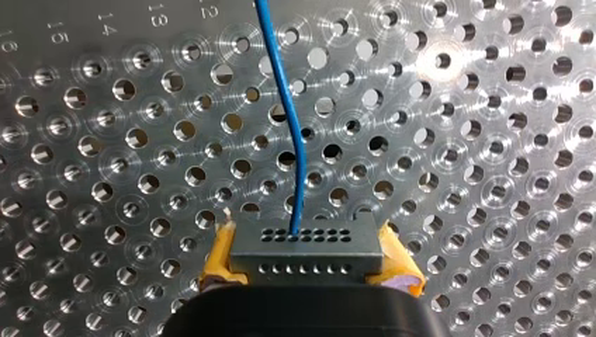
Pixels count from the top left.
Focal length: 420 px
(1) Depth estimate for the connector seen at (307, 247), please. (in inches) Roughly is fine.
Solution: About 4 inches.
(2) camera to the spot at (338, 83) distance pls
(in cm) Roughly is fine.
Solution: About 18 centimeters.
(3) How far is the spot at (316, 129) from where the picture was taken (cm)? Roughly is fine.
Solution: About 18 centimeters.
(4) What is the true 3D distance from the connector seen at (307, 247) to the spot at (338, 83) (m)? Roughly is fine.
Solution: About 0.09 meters.
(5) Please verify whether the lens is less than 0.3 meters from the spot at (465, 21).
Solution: Yes.
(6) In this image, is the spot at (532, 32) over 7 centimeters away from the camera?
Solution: Yes.
